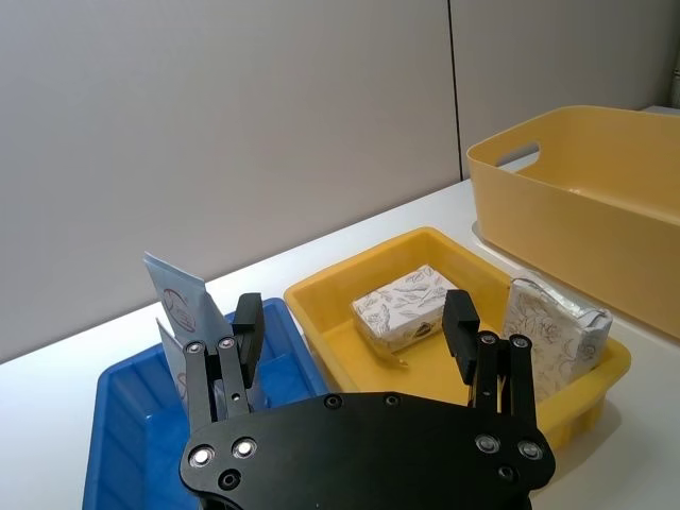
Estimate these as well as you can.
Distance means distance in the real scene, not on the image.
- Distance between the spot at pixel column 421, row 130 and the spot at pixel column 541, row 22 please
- About 24.4 centimetres.
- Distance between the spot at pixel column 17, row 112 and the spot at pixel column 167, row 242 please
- About 19.8 centimetres.
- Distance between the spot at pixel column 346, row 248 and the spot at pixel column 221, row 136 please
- About 22.0 centimetres.
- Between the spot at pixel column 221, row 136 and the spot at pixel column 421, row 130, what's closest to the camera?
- The spot at pixel column 221, row 136.
